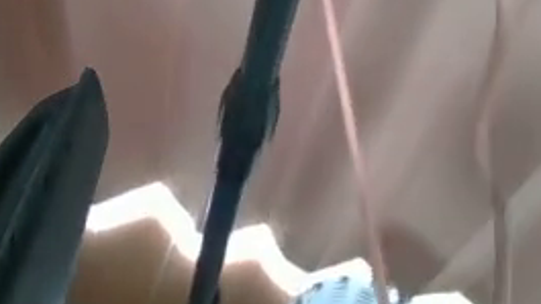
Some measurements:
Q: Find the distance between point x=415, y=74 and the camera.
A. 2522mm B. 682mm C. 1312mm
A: B
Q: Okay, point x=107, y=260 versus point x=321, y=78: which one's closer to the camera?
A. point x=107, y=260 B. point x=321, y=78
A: B
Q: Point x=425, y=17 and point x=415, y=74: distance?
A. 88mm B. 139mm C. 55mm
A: A
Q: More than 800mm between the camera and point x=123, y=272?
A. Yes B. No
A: A
